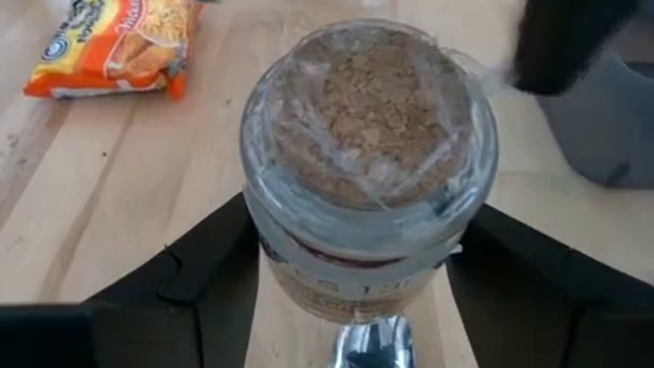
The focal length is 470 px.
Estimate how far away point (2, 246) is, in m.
0.250
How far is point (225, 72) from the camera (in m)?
0.355
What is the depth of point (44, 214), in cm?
26.5
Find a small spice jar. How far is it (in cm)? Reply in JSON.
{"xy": [369, 136], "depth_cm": 6.4}
